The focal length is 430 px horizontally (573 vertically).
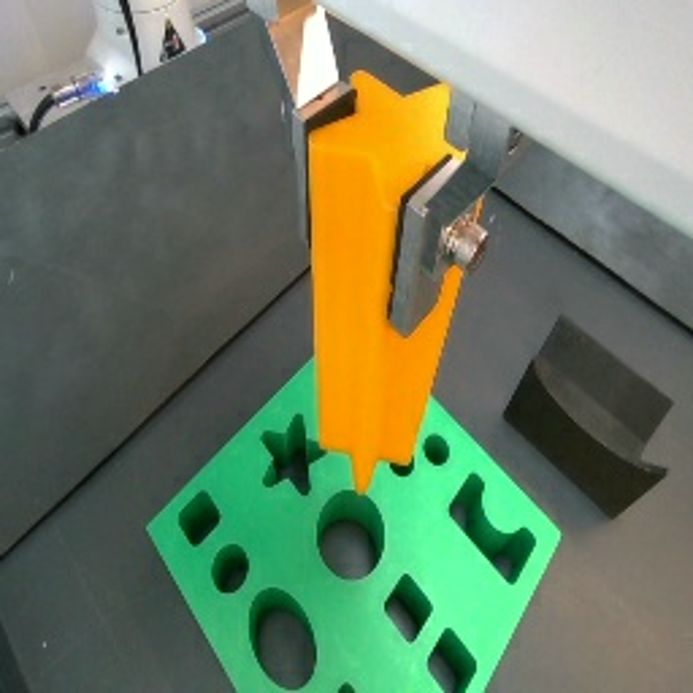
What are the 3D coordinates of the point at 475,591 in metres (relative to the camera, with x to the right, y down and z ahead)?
(0.100, 0.133, 0.308)

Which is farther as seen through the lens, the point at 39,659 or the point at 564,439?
the point at 564,439

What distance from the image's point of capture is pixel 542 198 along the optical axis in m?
0.572

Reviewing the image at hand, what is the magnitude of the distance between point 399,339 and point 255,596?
212 millimetres

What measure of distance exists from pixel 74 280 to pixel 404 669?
14.01 inches

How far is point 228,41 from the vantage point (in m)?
0.432

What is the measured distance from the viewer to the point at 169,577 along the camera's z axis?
35.1 cm

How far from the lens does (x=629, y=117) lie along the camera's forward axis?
6.2 cm

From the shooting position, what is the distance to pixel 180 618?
1.106 ft

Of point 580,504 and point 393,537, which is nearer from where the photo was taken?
point 393,537

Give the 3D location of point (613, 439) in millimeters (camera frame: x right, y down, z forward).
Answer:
(274, 68, 418)

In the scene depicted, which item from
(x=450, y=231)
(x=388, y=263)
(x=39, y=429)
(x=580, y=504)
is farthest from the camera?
(x=580, y=504)

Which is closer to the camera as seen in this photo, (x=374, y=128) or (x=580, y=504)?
(x=374, y=128)

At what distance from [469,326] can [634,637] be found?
0.260m

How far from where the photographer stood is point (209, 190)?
0.433m

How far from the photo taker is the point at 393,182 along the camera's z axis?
4.67 inches

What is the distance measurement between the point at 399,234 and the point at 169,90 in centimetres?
37.0

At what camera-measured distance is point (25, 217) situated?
346 mm

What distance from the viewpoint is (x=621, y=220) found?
20.54 inches

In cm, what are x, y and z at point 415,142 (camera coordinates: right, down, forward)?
(2.3, -4.6, 12.6)

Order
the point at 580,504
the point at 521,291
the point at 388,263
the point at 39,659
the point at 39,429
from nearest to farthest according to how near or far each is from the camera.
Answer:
1. the point at 388,263
2. the point at 39,659
3. the point at 39,429
4. the point at 580,504
5. the point at 521,291

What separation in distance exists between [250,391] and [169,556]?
154 millimetres
